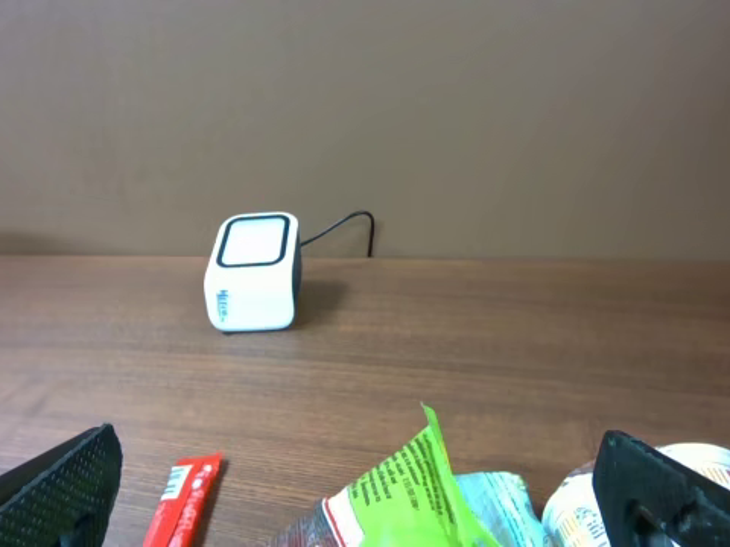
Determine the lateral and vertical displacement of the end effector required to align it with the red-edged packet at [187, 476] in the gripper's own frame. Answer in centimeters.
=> 11.4 cm to the left, 18.9 cm down
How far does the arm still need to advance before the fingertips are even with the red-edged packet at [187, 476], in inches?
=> 6.7 in
